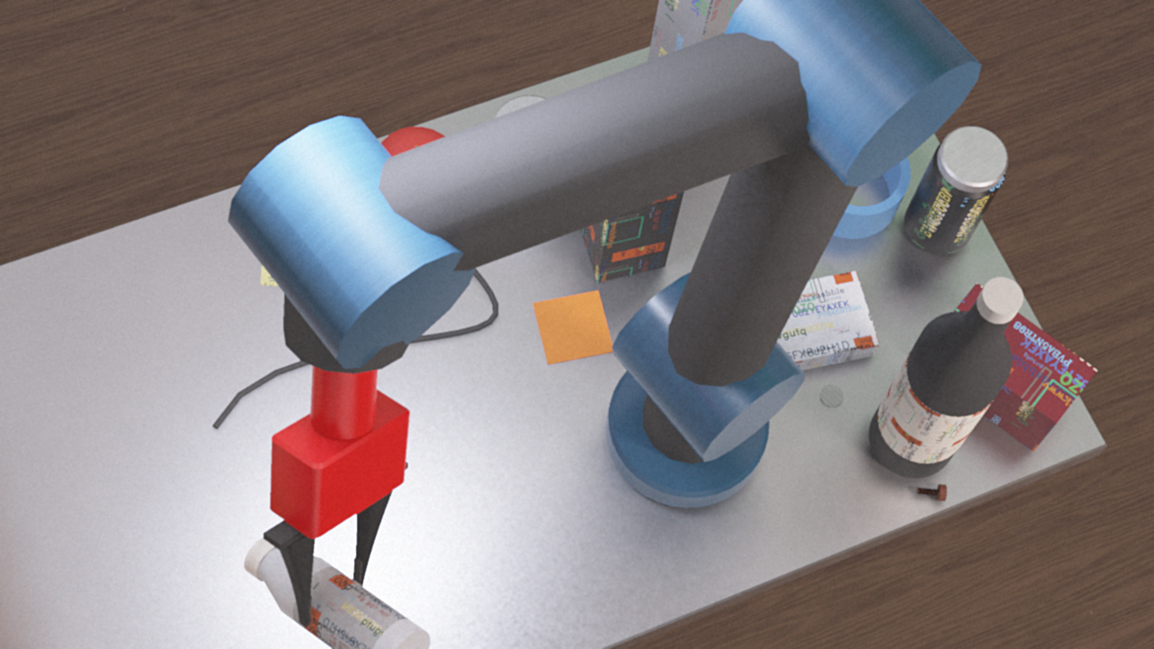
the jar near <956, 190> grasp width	6 centimeters
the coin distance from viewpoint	173 centimeters
